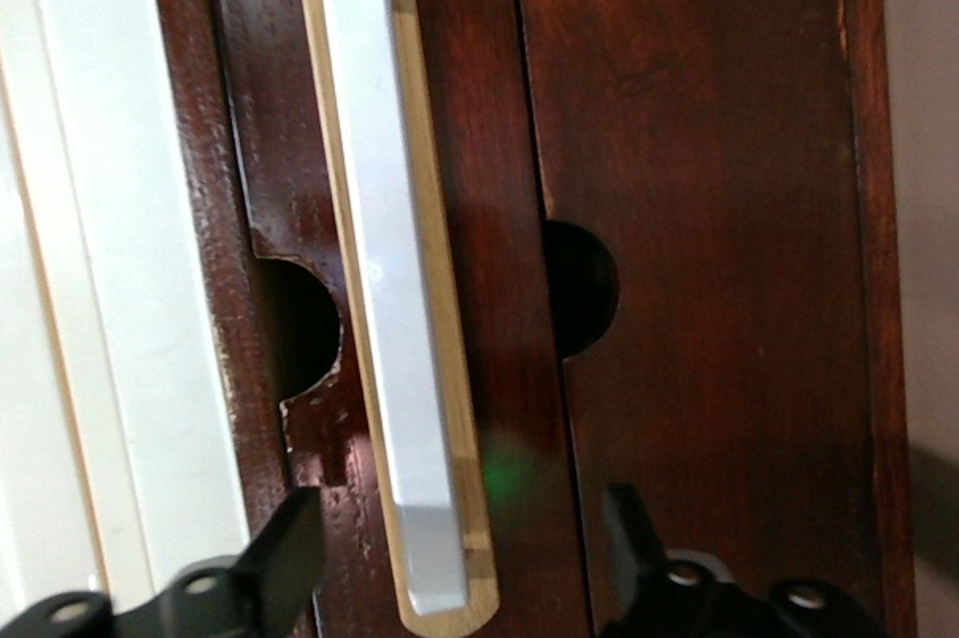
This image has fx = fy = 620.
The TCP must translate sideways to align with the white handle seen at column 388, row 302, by 1.3 centimeters to the left.
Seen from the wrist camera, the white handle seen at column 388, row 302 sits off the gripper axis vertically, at 5.0 centimeters up.
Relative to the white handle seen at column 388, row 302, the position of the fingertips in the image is lower.
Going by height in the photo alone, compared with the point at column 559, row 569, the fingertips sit higher.
